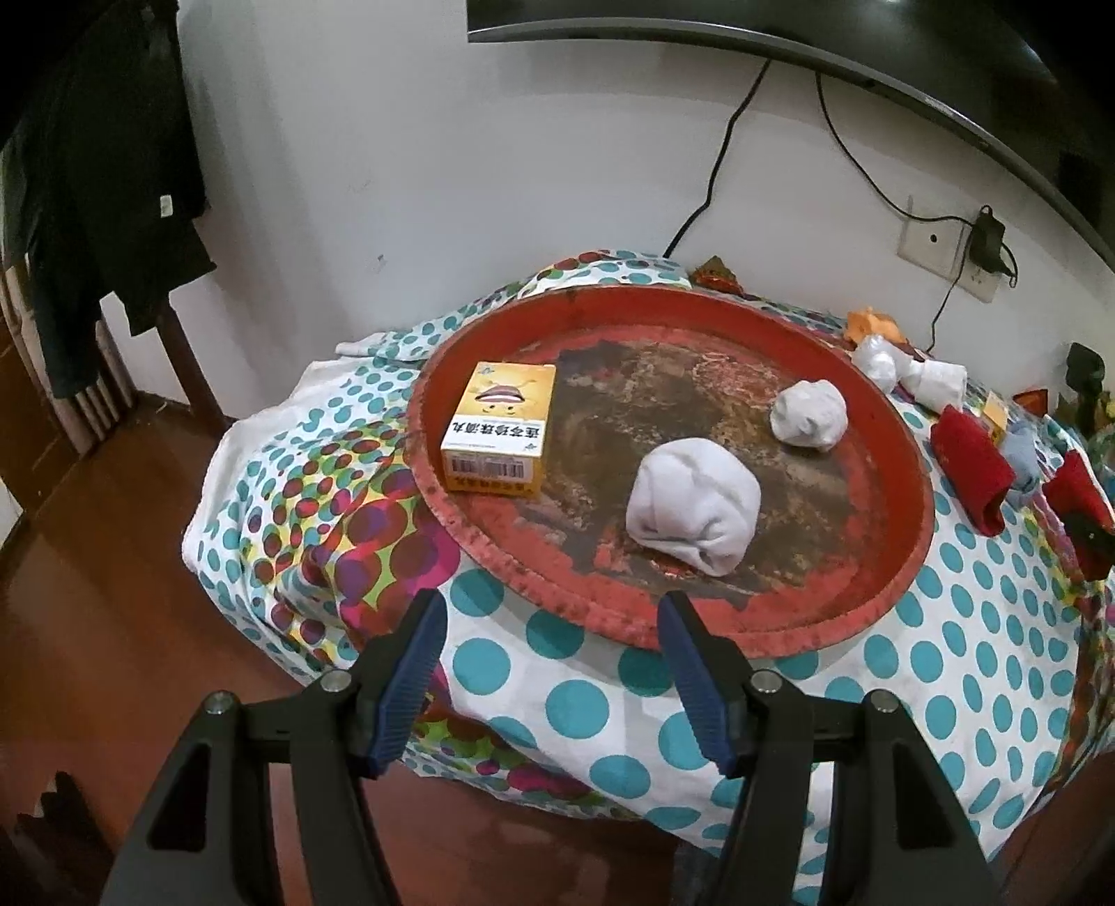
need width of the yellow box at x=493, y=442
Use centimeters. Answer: 5.0 centimeters
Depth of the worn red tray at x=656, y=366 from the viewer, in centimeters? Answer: 32.0 centimeters
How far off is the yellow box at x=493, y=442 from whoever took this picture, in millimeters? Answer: 208 millimeters
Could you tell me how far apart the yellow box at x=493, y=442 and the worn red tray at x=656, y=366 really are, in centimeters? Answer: 17.2 centimeters
